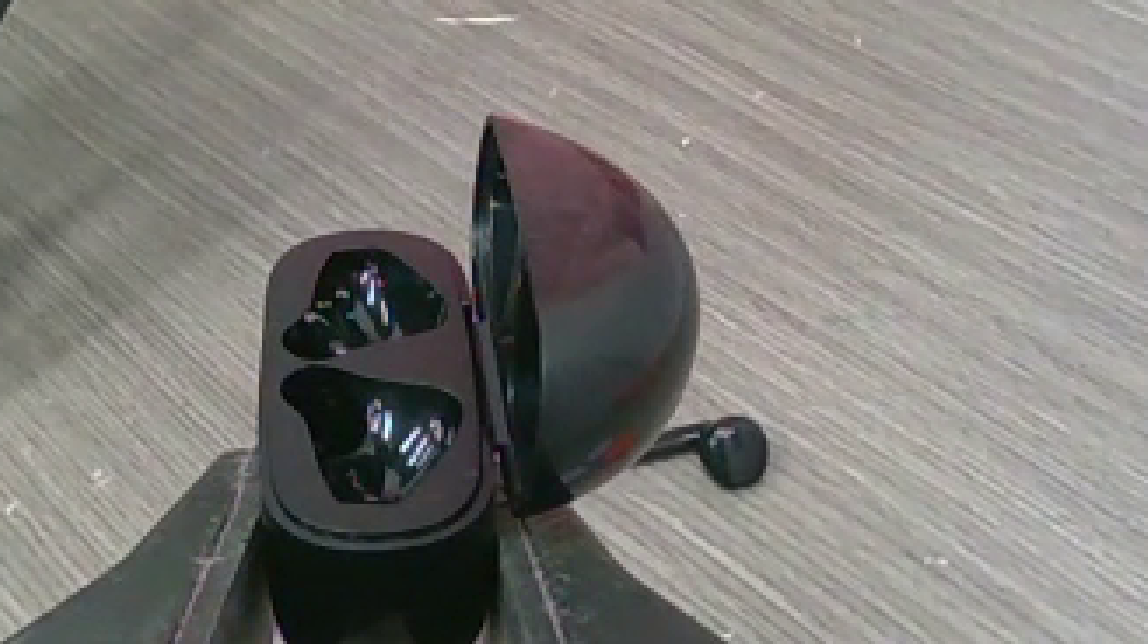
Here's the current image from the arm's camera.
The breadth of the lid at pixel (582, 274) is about 2 cm.
